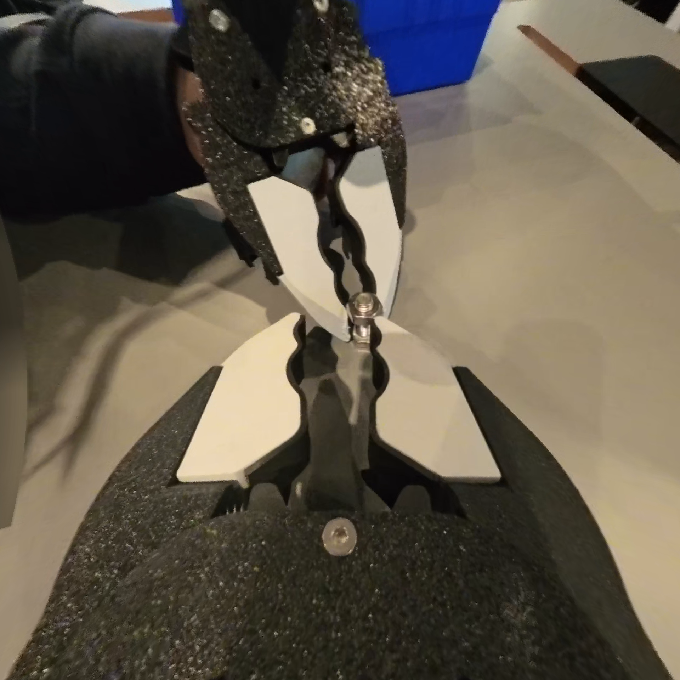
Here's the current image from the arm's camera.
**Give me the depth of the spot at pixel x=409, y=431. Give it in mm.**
Somewhere near 71 millimeters.

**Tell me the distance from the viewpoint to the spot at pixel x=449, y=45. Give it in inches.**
It's roughly 10.7 inches from the lens.

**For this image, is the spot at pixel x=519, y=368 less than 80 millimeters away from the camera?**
Nope

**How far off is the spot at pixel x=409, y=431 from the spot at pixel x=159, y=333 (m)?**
0.173 meters or so.

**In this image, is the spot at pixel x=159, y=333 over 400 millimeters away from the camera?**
Nope

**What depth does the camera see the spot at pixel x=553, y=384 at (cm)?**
Maybe 15.9 centimeters.

